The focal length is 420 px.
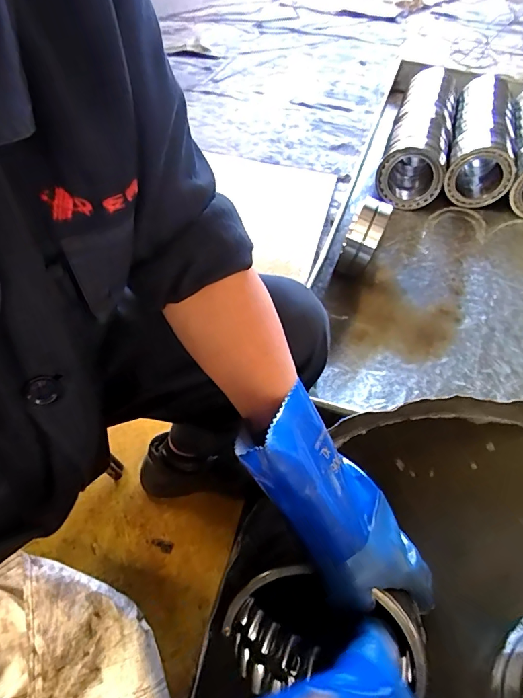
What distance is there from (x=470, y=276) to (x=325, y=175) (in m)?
0.661

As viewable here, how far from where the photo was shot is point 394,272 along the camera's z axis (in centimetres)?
95.2

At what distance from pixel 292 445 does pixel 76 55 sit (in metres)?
0.255

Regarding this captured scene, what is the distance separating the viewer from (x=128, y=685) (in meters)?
0.541

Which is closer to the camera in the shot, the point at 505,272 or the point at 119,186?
the point at 119,186

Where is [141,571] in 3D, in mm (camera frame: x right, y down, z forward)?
(-194, 360, 675)

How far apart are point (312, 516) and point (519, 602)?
24.5cm

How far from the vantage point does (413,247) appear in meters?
1.009

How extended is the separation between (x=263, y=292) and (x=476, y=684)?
0.379m

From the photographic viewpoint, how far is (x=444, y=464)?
46.3 cm

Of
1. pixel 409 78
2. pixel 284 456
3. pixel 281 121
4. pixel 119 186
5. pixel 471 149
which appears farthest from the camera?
pixel 281 121

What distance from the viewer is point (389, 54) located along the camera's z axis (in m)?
1.894

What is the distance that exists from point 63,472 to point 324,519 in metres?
0.192

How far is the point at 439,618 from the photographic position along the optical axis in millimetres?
386

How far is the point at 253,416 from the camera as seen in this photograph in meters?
0.340

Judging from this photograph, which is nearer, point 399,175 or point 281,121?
point 399,175

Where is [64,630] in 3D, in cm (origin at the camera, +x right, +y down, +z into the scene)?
(-26.4, 37.6, 55.9)

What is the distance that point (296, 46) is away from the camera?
202.7cm

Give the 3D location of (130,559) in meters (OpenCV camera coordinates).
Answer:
(-0.216, 0.345, 0.686)

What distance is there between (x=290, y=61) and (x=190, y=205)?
6.895 feet

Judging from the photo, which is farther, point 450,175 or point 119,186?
point 450,175

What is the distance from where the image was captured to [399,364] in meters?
0.800

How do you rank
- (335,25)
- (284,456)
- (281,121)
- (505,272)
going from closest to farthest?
1. (284,456)
2. (505,272)
3. (281,121)
4. (335,25)
